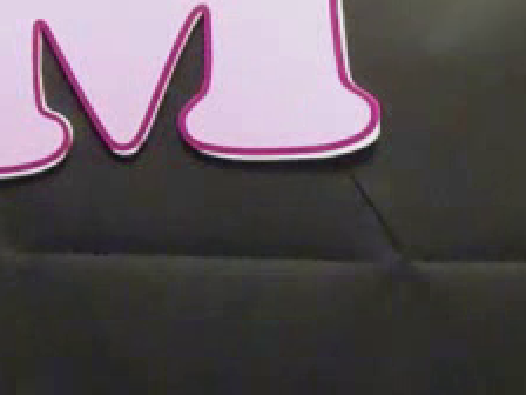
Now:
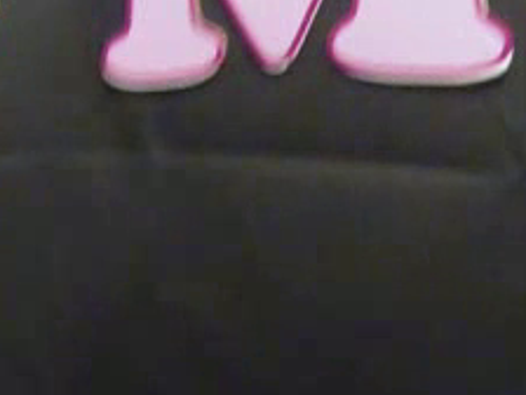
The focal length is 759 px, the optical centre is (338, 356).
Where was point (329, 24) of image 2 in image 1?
[181, 100]
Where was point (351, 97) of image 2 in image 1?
[208, 180]
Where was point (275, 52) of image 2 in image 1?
[125, 134]
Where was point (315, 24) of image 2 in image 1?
[166, 101]
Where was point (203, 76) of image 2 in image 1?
[50, 163]
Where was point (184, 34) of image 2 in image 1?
[30, 117]
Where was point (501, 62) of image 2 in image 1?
[368, 133]
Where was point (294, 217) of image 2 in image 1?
[152, 317]
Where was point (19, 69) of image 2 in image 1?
out of view
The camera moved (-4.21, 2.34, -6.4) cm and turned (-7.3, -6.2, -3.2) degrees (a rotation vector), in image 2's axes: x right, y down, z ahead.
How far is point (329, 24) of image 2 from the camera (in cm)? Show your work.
Same point in image 1: (181, 100)
Lens distortion: too large to triangulate
Depth by eye ≈ 58.9 cm
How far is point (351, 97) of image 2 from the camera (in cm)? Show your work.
Same point in image 1: (208, 180)
Lens distortion: too large to triangulate
Depth by eye ≈ 61.5 cm
